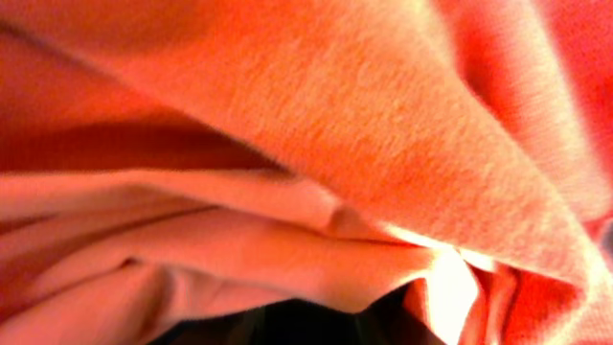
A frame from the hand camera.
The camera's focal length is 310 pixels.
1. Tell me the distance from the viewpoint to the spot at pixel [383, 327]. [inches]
about 2.3 in
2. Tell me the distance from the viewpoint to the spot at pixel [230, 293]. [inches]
about 2.8 in
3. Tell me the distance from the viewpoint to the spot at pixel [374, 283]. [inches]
about 2.8 in
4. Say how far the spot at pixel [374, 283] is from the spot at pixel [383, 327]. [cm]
about 1.3 cm
